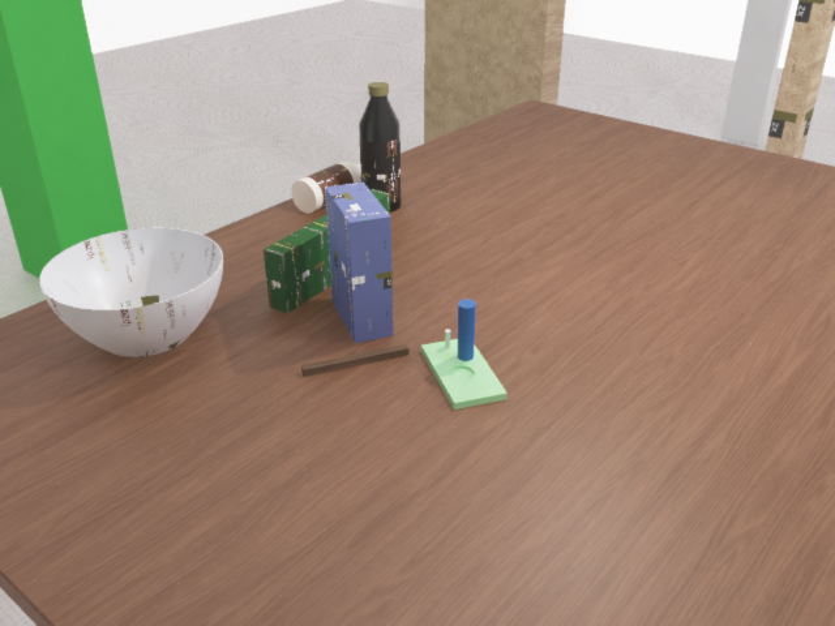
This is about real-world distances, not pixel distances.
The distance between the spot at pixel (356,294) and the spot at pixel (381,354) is 7.3 centimeters.
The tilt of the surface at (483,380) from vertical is 90°.
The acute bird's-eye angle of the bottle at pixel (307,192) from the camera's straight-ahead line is 37°.
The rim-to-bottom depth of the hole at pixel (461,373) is 0.3 centimeters.
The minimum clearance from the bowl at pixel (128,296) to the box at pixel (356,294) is 12.7 centimeters.
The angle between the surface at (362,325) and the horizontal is 90°.
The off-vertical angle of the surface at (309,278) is 0°.
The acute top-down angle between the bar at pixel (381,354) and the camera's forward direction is 70°.
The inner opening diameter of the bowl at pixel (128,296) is 19.8 centimeters.
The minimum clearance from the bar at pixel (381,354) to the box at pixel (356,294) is 3.4 centimeters.
